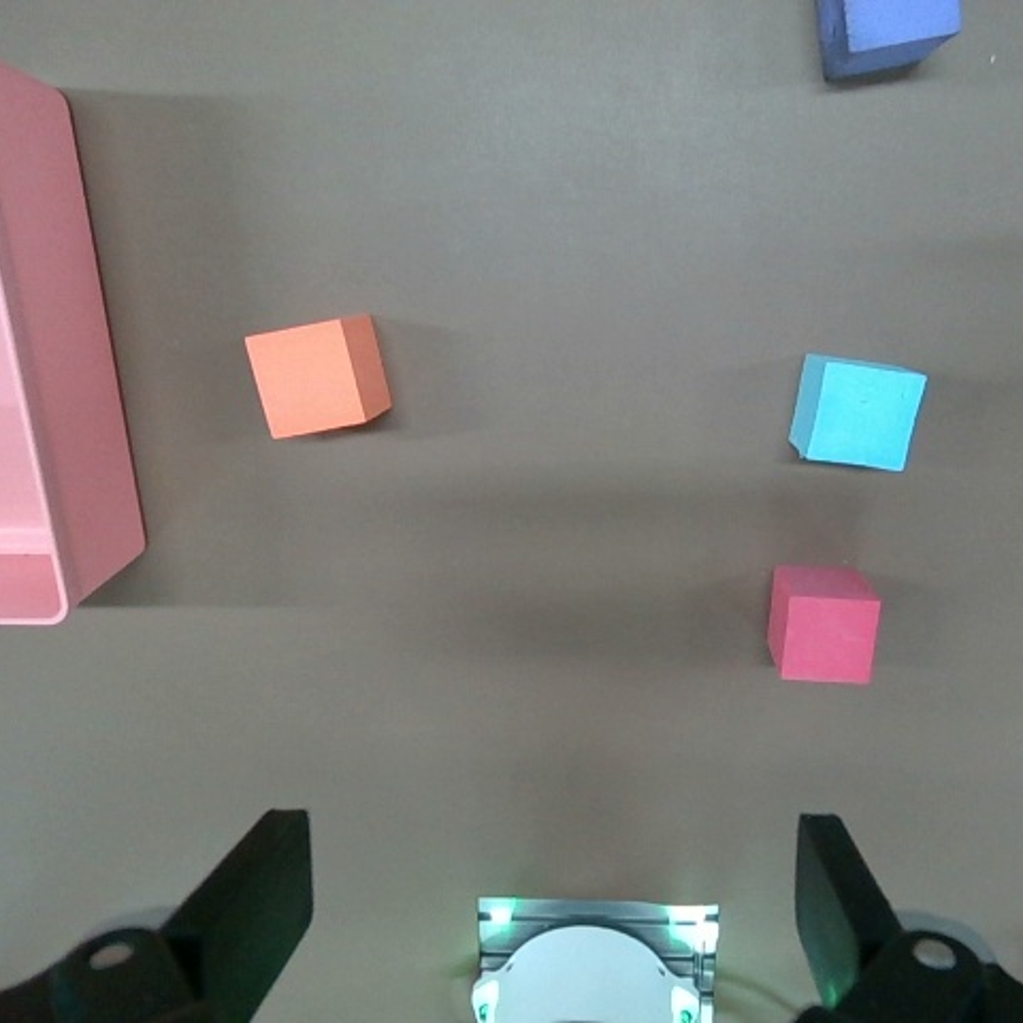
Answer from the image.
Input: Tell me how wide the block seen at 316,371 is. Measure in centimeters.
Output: 7.6
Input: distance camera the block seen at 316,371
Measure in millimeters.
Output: 487
